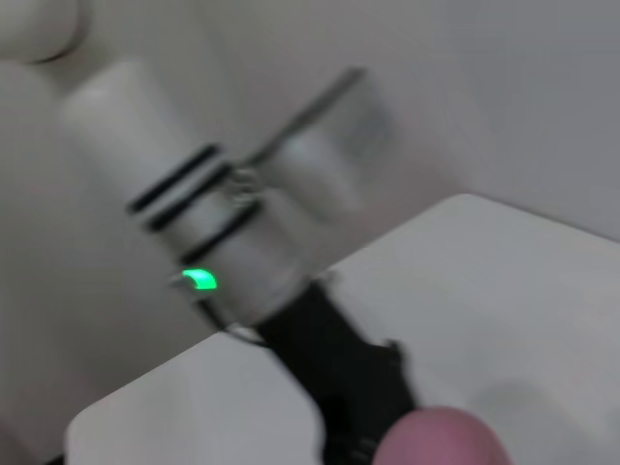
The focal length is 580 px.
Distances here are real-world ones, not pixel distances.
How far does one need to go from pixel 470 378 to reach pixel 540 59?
0.299 metres

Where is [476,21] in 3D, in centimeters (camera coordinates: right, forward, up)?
(16.0, 59.4, 21.3)

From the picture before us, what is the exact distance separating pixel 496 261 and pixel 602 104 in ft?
0.632

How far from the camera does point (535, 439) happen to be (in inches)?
16.96

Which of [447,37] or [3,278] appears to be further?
[3,278]

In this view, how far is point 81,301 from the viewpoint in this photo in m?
1.221

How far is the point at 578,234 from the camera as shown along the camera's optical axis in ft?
2.045

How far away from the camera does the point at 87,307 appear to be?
1229 mm

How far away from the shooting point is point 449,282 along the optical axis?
63.2cm

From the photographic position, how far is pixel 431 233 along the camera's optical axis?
731 mm

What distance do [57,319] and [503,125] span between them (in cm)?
100.0

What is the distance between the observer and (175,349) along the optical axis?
129.4cm

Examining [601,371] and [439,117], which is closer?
[601,371]

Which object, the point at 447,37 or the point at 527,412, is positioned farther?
the point at 447,37

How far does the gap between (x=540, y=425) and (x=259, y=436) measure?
0.828 ft

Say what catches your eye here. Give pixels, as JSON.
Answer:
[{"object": "peach", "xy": [446, 437]}]

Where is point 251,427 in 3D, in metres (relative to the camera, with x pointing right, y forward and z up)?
(-0.063, 0.569, -0.187)

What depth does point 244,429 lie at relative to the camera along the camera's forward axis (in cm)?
56.9
